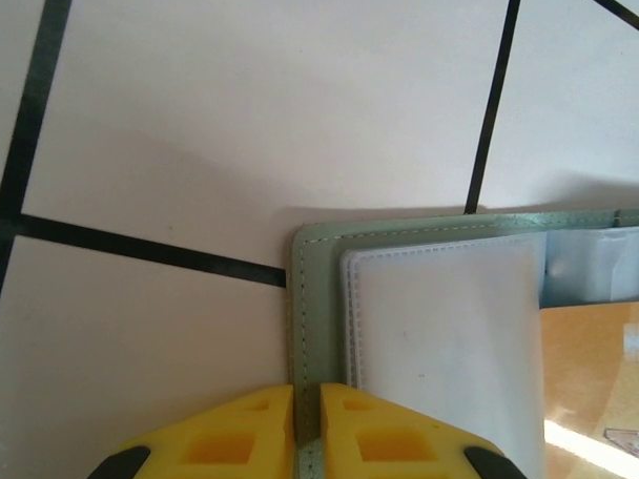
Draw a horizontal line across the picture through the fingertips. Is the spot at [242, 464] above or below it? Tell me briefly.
In the picture, the spot at [242, 464] is below the fingertips.
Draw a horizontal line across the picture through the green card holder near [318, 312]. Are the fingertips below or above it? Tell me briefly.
The fingertips appear below the green card holder near [318, 312] in the picture.
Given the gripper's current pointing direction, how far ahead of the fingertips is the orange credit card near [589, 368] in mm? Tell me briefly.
Roughly 17 mm.
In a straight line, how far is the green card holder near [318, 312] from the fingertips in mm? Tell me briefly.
21 mm in a straight line.
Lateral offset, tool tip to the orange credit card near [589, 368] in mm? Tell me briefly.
For the orange credit card near [589, 368]: 76 mm right.
